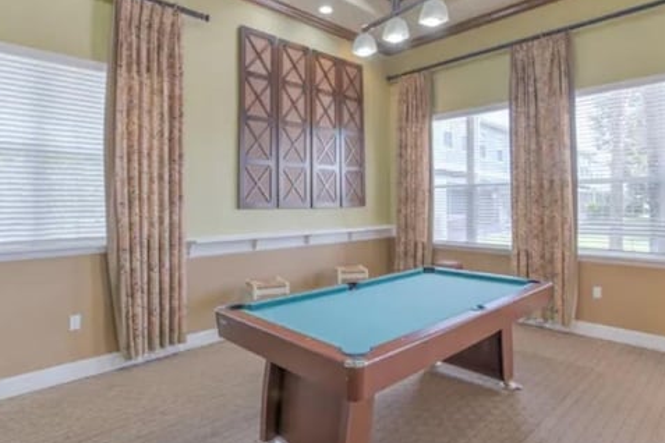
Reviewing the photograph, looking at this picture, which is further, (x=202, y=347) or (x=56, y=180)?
(x=202, y=347)

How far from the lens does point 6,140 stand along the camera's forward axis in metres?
3.11

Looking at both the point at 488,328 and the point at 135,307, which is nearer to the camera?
the point at 488,328

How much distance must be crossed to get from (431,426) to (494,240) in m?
2.85

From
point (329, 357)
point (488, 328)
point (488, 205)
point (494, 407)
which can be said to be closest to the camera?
point (329, 357)

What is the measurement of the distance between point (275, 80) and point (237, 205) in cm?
145

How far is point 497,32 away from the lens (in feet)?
15.1

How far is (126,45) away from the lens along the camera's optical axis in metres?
3.45

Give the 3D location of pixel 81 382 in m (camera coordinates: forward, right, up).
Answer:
(3.33, -1.88, -1.21)

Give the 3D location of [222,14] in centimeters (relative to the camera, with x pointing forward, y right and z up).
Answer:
(416, -110, 209)

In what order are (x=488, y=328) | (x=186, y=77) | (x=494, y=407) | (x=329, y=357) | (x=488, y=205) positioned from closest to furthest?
(x=329, y=357), (x=488, y=328), (x=494, y=407), (x=186, y=77), (x=488, y=205)

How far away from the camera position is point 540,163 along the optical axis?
420 centimetres

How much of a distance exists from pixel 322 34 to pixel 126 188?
2.98 meters

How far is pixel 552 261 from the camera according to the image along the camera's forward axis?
13.5 ft

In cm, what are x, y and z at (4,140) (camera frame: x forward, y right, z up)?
(311, -234, 59)

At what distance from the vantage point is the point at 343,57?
5.25m

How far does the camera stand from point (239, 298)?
4.34 metres

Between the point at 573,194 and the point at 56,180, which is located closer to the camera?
the point at 56,180

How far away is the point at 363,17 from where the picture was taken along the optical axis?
15.8 feet

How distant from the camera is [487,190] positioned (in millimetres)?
4879

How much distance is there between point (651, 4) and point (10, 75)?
527 centimetres

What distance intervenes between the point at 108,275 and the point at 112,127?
3.94ft

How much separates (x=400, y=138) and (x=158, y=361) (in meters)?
3.82
